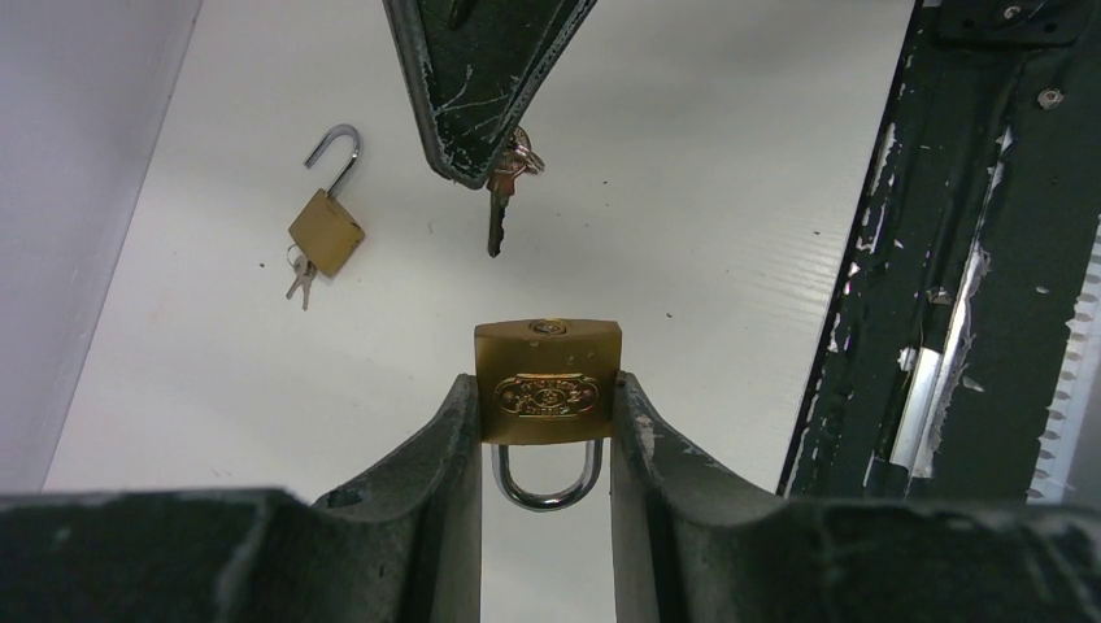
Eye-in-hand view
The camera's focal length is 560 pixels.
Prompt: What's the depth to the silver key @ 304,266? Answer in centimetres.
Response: 50.5 centimetres

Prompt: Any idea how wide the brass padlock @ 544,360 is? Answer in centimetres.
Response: 3.4 centimetres

